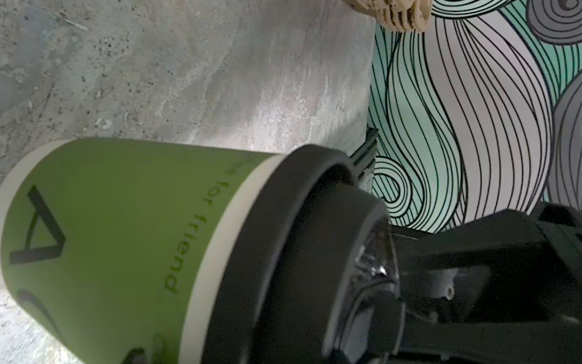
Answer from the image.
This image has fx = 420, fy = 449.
The straight-line distance between the olive-green cup at (104, 249) and the spot at (329, 101) is 38cm.
The olive-green cup at (104, 249) lies at roughly 11cm from the camera.
The 3D distance between the spot at (5, 257) and the spot at (244, 321) comes to 10cm.
Along the camera's viewing axis, the spot at (329, 101) is 46cm out.
The spot at (563, 150) lies at a distance from the spot at (507, 229) of about 52cm.
Of the spot at (76, 336) and the spot at (507, 229), the more remote from the camera is the spot at (507, 229).
From the camera's viewpoint, the closer of the spot at (244, 321) and the spot at (533, 50) is the spot at (244, 321).
The estimated depth of the spot at (5, 257) from the camera is 13cm.
